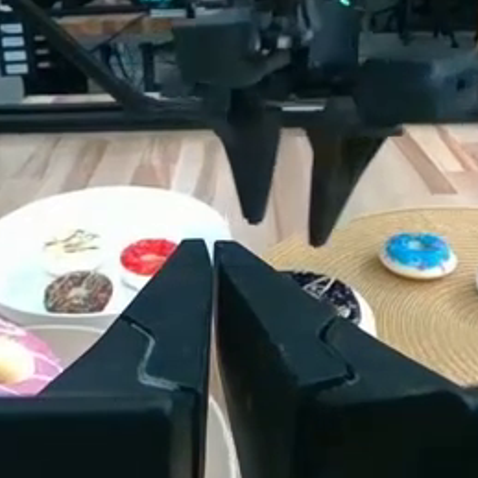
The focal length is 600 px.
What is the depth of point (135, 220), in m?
0.497
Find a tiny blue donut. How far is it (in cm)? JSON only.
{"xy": [419, 251], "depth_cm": 42.2}
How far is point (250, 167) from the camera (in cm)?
37.3
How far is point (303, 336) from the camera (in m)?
0.069
